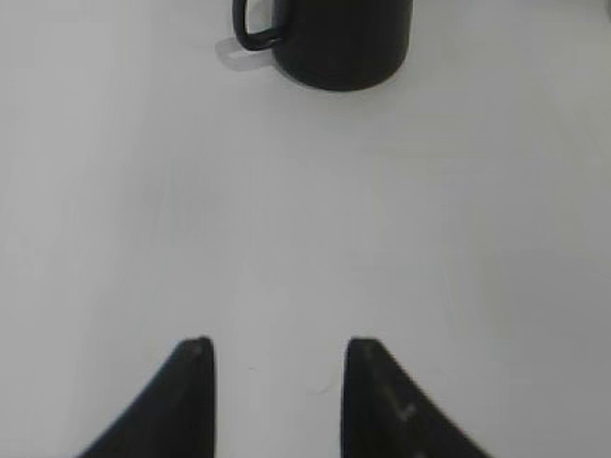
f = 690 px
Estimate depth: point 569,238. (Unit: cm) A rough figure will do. Depth: 37 centimetres.
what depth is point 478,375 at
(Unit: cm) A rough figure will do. Its depth is about 32 centimetres.
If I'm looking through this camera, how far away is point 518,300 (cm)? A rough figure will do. Roughly 34 centimetres from the viewpoint.
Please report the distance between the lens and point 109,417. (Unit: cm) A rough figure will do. I'd say 30 centimetres.
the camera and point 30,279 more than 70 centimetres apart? No
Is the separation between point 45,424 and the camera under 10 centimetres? No
